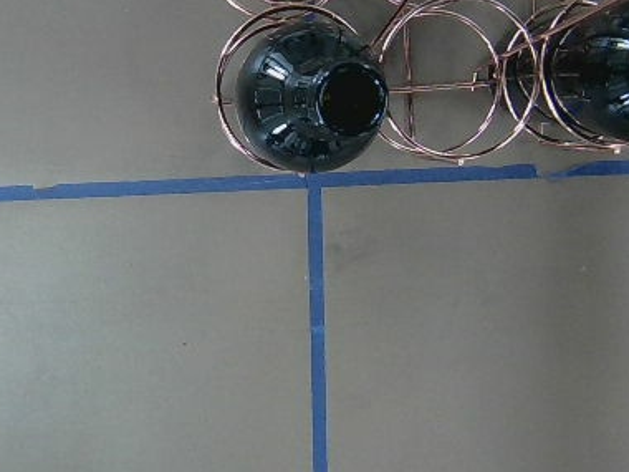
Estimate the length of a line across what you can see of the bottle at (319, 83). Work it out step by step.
Physical size ~ 6.9 cm
Edges: (264, 158), (352, 40)
Size in the image = sqrt((352 - 264)**2 + (158 - 40)**2) = 147 px
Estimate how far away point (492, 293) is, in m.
0.534
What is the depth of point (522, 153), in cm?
52.3
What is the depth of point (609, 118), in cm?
36.9
